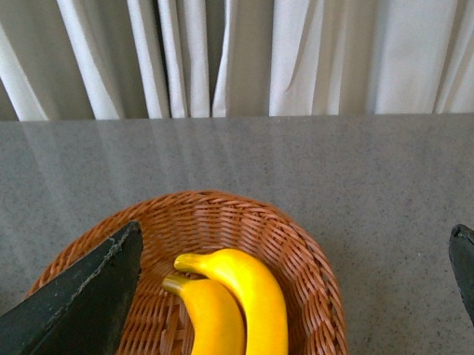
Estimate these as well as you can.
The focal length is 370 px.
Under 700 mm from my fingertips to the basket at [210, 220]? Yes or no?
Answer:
yes
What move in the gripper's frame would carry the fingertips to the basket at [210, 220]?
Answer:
left: 64 mm, down: 179 mm, forward: 213 mm
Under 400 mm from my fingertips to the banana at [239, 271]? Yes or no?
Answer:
yes
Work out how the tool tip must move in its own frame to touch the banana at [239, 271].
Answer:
left: 31 mm, down: 180 mm, forward: 148 mm
